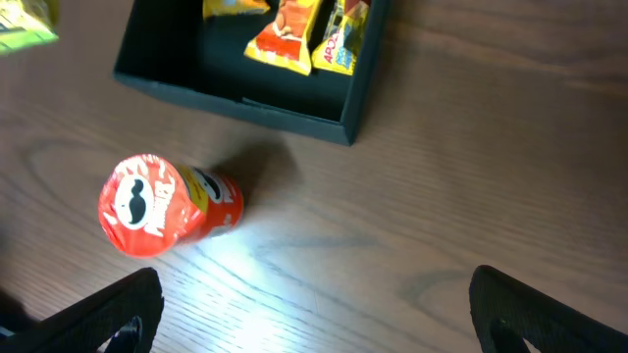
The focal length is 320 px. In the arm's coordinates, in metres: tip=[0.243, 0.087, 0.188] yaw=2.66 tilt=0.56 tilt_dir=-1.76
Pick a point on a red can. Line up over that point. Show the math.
Red can: pixel (169, 204)
Where the gripper would land: (350, 237)
Offset right in the image ~ -0.118 m
Offset up in the image ~ 0.027 m
Image right, in the arm's axes = (cos(yaw), sin(yaw)) = (cos(2.66), sin(2.66)) = (-0.886, 0.463)
Image up, in the arm's axes = (-sin(yaw), cos(yaw)) = (-0.463, -0.886)
Move = offset right * image right + offset up * image up = -0.118 * (-0.886, 0.463) + 0.027 * (-0.463, -0.886) = (0.092, -0.079) m
Goal = tip + move = (0.243, 0.087) + (0.092, -0.079) = (0.335, 0.008) m
Distance to move = sqrt(0.092**2 + (-0.079)**2) = 0.121 m
Lined up before the move (within 0.02 m)? 0.121 >= 0.02, so no
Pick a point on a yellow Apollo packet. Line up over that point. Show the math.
Yellow Apollo packet: pixel (278, 48)
Where the gripper would land: (350, 237)
Offset right in the image ~ -0.063 m
Offset up in the image ~ 0.170 m
Image right, in the arm's axes = (cos(yaw), sin(yaw)) = (cos(2.66), sin(2.66)) = (-0.886, 0.463)
Image up, in the arm's axes = (-sin(yaw), cos(yaw)) = (-0.463, -0.886)
Move = offset right * image right + offset up * image up = -0.063 * (-0.886, 0.463) + 0.170 * (-0.463, -0.886) = (-0.023, -0.180) m
Goal = tip + move = (0.243, 0.087) + (-0.023, -0.180) = (0.220, -0.093) m
Distance to move = sqrt((-0.023)**2 + (-0.180)**2) = 0.181 m
Lined up before the move (within 0.02 m)? 0.181 >= 0.02, so no
